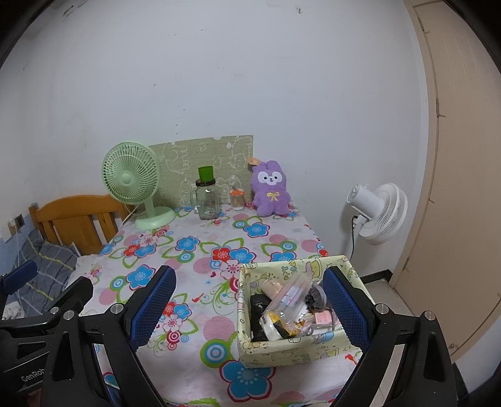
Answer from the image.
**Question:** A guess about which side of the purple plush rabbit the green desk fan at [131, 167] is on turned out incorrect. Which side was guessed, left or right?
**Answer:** right

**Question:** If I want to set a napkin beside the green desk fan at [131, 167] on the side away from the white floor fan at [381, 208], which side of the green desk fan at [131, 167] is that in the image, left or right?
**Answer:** left

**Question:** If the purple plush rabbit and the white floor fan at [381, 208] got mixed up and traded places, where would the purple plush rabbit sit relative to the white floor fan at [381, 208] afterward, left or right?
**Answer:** right

